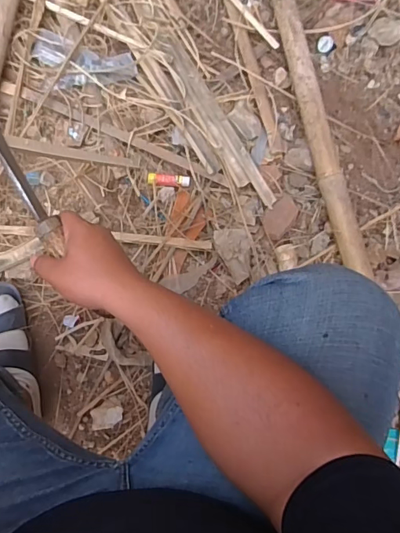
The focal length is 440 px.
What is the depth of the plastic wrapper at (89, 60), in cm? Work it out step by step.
Endpoints: (32, 50), (136, 77)
Actual size ≈ 18.7 cm
Size in pixels = sqrt((136 - 32)^2 + (77 - 50)^2) = 107 px
Depth = focal length * actual size / size in pixels = 440 * 18.7 / 107 = 76.9 cm
